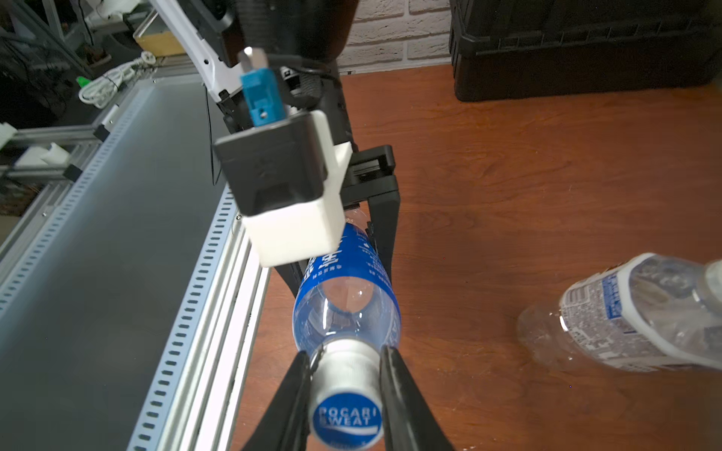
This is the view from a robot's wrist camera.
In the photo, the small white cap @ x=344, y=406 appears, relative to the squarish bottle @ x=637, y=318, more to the left.
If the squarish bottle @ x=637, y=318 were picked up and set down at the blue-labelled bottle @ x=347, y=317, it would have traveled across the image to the left.
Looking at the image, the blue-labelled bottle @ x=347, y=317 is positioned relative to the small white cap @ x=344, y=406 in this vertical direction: up.
